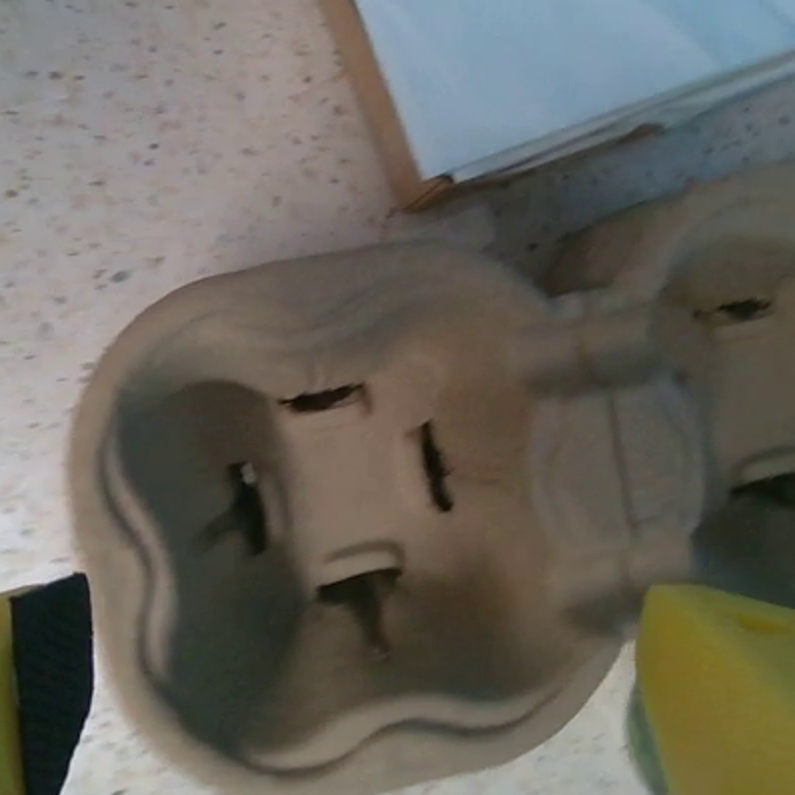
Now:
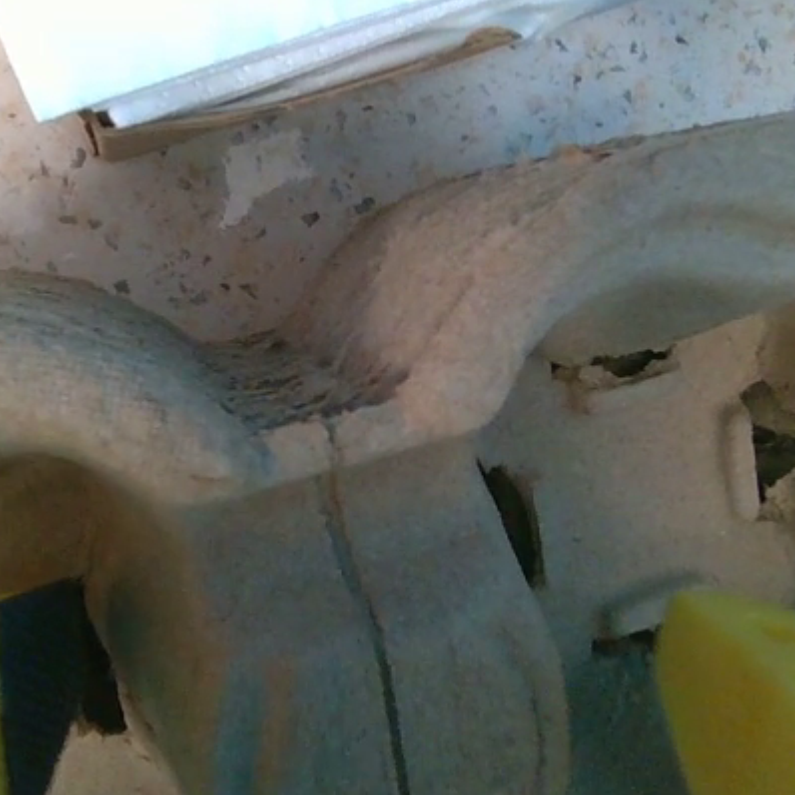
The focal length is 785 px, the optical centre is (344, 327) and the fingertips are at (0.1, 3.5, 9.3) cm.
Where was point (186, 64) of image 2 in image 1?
[491, 150]
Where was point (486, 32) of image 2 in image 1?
[644, 126]
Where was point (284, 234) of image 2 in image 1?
[516, 256]
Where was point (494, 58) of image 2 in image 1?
[649, 141]
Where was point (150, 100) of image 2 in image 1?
[471, 169]
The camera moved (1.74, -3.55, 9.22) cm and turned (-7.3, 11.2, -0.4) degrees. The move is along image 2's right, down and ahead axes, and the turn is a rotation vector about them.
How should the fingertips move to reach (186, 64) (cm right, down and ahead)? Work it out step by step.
Match in image 1: (491, 150)
Lens distortion: small
Without the rotation = (491, 150) rotated by (7.3, -11.2, 0.4) degrees = (340, 46)
Parallax in x = 340 - 186 = 154 px
Pixels from centre = 340 - 344 = -4 px
Depth = (focal length * move right - pixels from centre * move ahead) / parallax = (785 * 1.74 - (-4) * 9.22) / 154 = (1365.9 - (-36.88)) / 154 = 1402.78 / 154 = 9.1 cm
Right of the camera = (x - centre x) * depth / focal length = (186 - 344) * 9.1 / 785 = -1.8 cm
Down from the camera = (y - centre y) * depth / focal length = (64 - 327) * 9.1 / 785 = -3.0 cm
From the fingertips = (right, down, depth) - fingertips = (-1.8, -3.0, 9.1) - (0.1, 3.5, 9.3) = (-1.9, -6.5, -0.2) cm
Is that point where the fingertips would close? no
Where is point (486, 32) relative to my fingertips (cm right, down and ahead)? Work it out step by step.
Match in image 1: (644, 126)
Lens distortion: small
Without the rotation = (644, 126) rotated by (7.3, -11.2, 0.4) degrees = (488, 31)
Parallax in x = 488 - 486 = 2 px, too small to triangulate
Depth by eye ~ 10.7 cm
Right of the camera = (x - centre x) * depth / focal length = (486 - 344) * 10.7 / 785 = 1.9 cm
Down from the camera = (y - centre y) * depth / focal length = (32 - 327) * 10.7 / 785 = -4.0 cm
From the fingertips = (right, down, depth) - fingertips = (1.9, -4.0, 10.7) - (0.1, 3.5, 9.3) = (1.8, -7.5, 1.4) cm
Is that point where the fingertips would close? no
